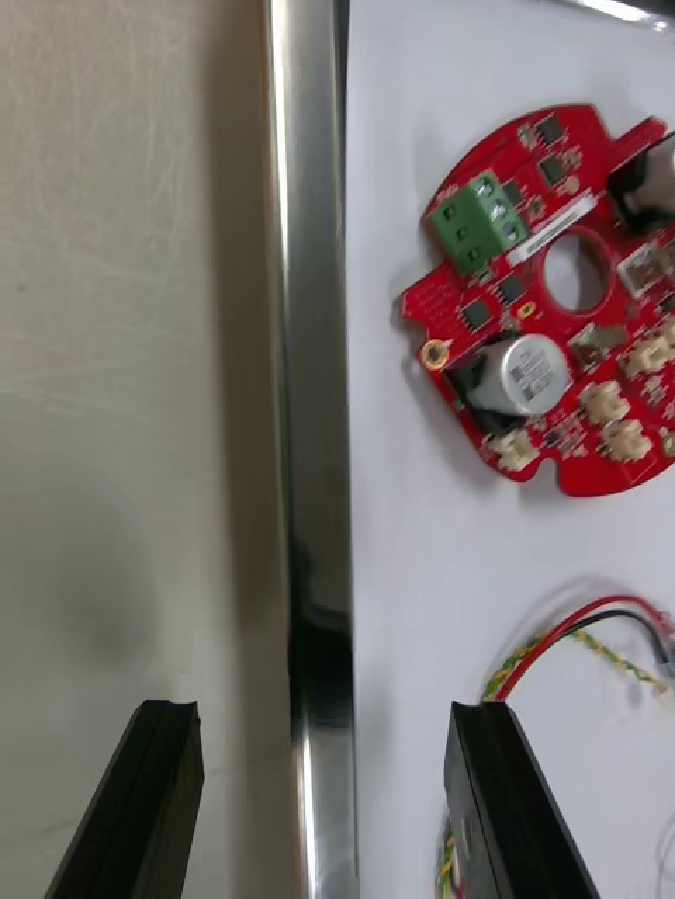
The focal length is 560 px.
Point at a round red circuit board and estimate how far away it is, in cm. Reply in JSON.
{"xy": [542, 308], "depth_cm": 13.2}
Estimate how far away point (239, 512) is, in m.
0.120
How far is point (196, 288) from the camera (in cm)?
11.0
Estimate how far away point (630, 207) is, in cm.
13.4
